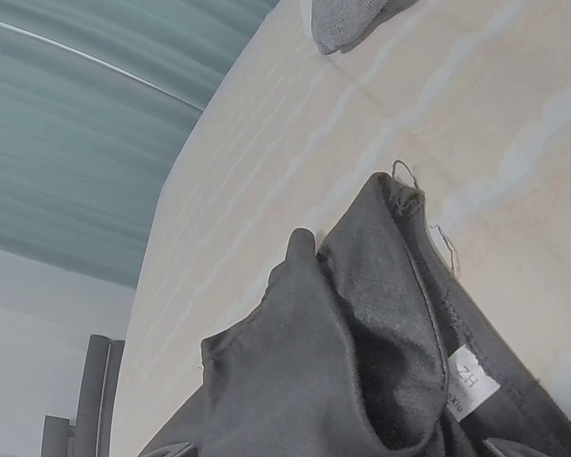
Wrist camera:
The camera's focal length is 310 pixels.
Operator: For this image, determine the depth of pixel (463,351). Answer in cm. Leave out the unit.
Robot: 8.9
